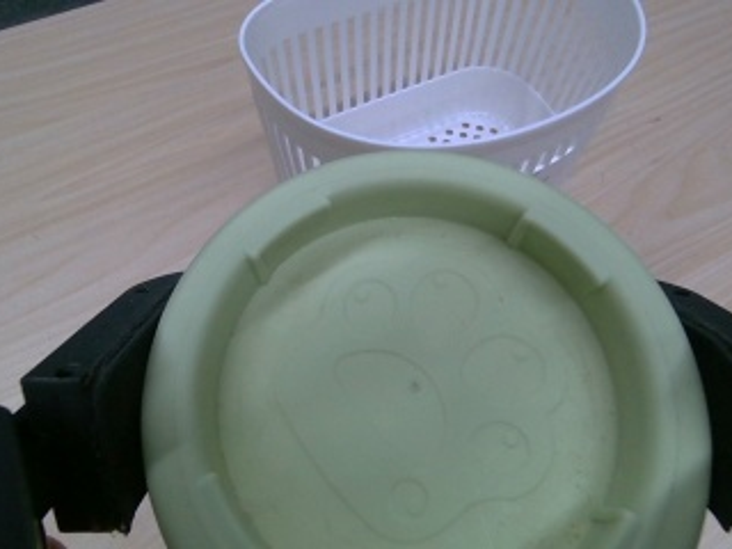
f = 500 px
Question: Between the spot at (593, 197) and the pale green bowl located at (424, 367), what's closest to the camera?
Answer: The pale green bowl located at (424, 367)

Question: Order the spot at (362, 207) and the spot at (714, 110) by distance to the camera: which is closest?
Answer: The spot at (362, 207)

Question: how far away is the spot at (593, 197) from the spot at (497, 284)
Answer in inches.
Answer: 9.2 inches

Question: Would the spot at (561, 92) be more than 19 inches from the camera in this shot?
Answer: No

